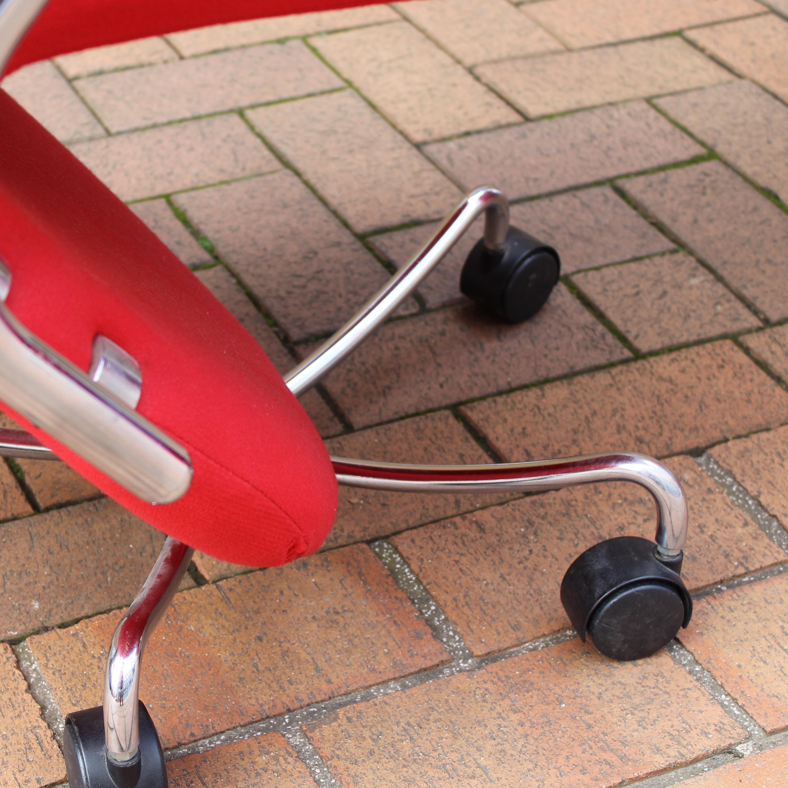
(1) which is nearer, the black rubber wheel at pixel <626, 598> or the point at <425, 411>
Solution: the black rubber wheel at pixel <626, 598>
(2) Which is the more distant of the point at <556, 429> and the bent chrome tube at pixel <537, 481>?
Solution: the point at <556, 429>
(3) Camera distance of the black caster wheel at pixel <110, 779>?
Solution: 33.9 in
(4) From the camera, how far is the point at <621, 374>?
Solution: 46.0 in
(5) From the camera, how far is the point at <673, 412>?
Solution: 44.8 in
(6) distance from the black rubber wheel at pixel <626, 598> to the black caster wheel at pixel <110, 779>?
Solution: 11.4 in
